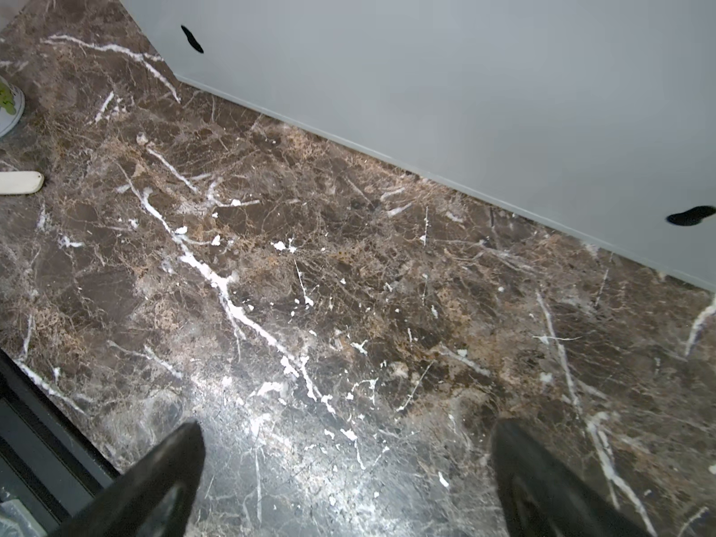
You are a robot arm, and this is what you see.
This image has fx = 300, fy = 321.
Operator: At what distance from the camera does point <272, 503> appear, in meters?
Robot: 0.226 meters.
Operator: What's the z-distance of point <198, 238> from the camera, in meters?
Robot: 0.282 meters.
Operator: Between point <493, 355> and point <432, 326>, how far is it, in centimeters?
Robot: 5.0 centimeters.
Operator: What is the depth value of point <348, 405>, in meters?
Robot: 0.238 meters.
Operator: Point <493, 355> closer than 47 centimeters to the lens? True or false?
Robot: True.
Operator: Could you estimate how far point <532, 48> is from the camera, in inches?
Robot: 5.6 inches.
